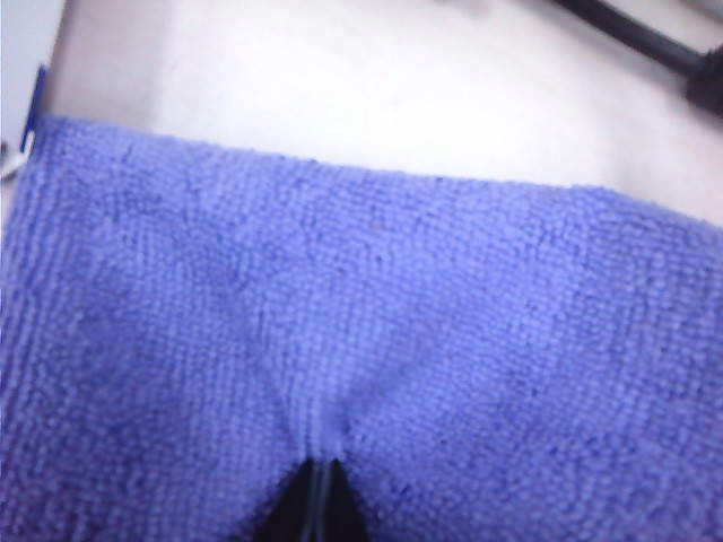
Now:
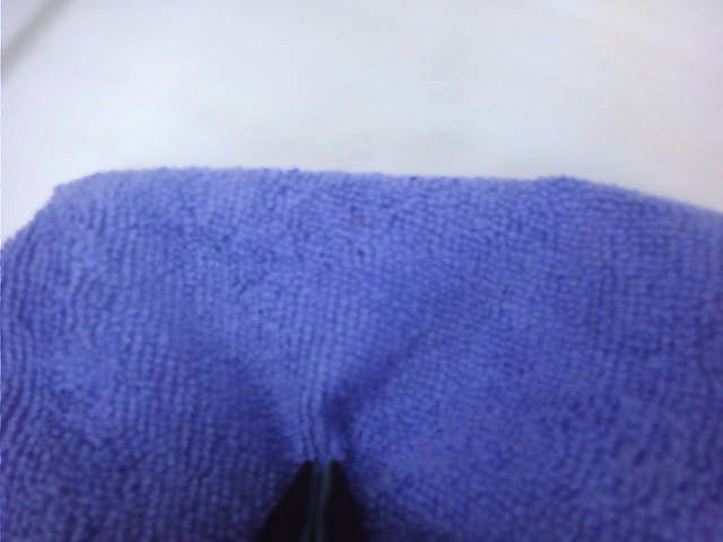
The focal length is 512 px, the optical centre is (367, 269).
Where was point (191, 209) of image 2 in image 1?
moved
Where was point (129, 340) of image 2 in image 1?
moved
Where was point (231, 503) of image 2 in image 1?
moved
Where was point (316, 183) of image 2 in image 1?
moved
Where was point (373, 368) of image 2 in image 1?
moved
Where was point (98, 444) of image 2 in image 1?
moved
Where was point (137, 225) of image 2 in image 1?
moved
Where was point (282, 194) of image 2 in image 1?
moved
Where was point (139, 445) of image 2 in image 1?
moved
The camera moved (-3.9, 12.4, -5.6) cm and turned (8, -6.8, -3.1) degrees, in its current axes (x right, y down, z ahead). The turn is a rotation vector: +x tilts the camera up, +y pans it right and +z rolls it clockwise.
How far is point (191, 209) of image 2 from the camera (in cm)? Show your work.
Match in image 1: it moved, so can't triangulate
Estimated depth ≈ 10.9 cm
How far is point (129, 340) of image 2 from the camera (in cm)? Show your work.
Match in image 1: it moved, so can't triangulate
Estimated depth ≈ 10.1 cm
